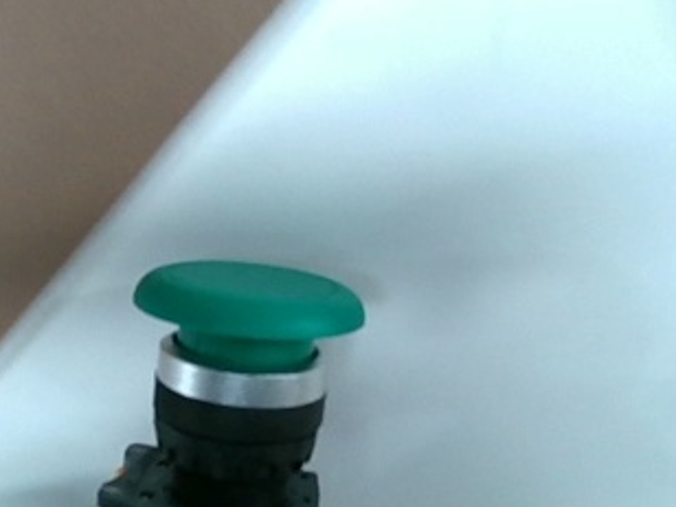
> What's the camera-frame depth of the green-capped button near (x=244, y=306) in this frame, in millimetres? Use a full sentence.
The range from the camera to the green-capped button near (x=244, y=306) is 149mm.
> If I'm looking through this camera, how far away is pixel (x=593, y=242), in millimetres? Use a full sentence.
Seen from the camera, pixel (x=593, y=242) lies at a depth of 205mm.
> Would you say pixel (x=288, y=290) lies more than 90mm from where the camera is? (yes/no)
yes
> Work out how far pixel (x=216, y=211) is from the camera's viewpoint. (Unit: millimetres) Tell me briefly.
In camera coordinates, pixel (x=216, y=211) has a depth of 214mm.
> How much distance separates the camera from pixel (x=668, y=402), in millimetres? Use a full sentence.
From where the picture was taken, pixel (x=668, y=402) is about 213mm away.
